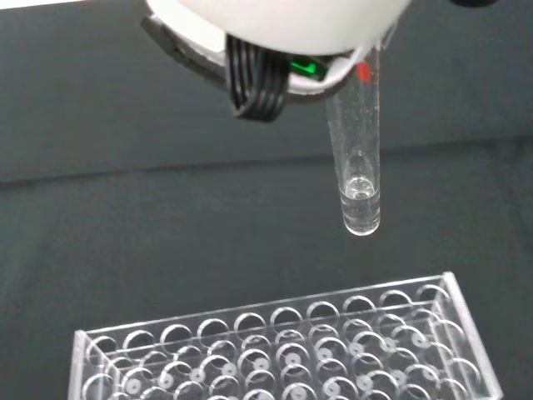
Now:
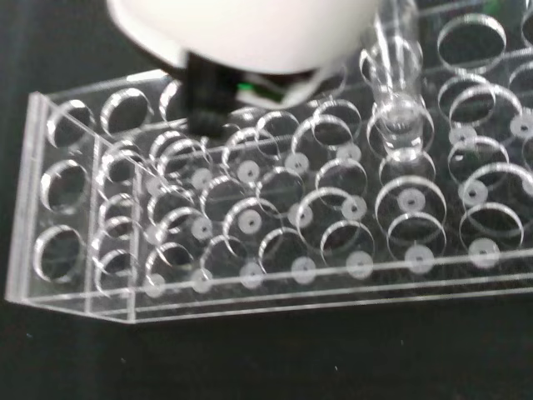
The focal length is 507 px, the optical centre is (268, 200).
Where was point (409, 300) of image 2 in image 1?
out of view
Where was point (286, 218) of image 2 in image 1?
out of view
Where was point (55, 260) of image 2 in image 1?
out of view
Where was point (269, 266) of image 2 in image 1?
out of view
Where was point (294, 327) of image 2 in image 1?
out of view
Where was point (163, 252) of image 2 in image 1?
out of view
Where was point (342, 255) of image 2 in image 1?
out of view
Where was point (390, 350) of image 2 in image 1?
out of view
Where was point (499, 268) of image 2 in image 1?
out of view
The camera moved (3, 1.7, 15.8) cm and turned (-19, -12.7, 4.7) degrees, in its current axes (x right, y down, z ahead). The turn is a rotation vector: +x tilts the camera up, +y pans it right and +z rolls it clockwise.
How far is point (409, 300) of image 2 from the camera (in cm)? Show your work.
In image 1: out of view, so can't triangulate
Estimated depth: about 21.0 cm
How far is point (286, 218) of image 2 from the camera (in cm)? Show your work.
In image 1: out of view, so can't triangulate
Estimated depth: about 23.6 cm
